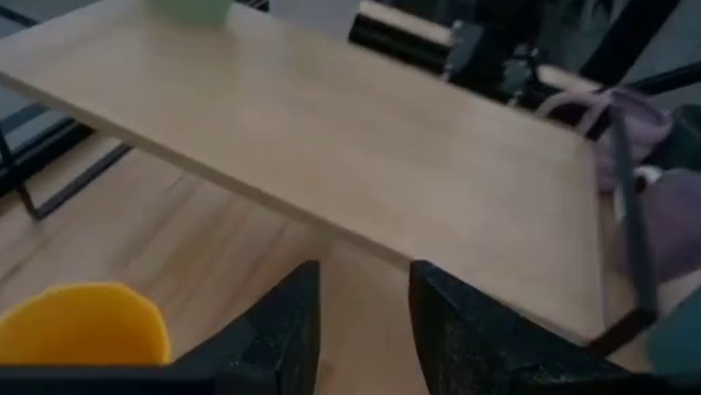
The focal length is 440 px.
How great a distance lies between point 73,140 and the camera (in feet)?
1.337

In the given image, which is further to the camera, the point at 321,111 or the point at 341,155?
the point at 321,111

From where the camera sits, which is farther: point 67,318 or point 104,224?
point 104,224

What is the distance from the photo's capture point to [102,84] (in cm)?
26.4

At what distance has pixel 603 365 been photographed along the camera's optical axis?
0.062 metres

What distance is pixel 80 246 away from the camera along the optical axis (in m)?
0.342

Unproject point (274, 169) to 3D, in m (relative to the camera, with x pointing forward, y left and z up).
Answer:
(0.250, 0.043, 0.016)

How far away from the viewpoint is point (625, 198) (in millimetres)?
260

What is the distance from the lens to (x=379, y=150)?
0.287 m

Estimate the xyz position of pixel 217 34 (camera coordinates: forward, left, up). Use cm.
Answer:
(34.1, 10.4, 12.6)

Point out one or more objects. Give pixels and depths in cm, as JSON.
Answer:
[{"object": "orange mug", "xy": [74, 322], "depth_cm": 23.0}]

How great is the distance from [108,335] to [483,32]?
0.624m

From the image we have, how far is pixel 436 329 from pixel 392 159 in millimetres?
202

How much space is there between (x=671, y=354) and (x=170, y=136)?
43.5cm

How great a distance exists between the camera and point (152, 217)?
1.230 feet

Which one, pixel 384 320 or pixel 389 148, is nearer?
pixel 389 148

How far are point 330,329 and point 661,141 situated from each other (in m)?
0.447

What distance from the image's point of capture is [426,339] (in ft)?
0.301
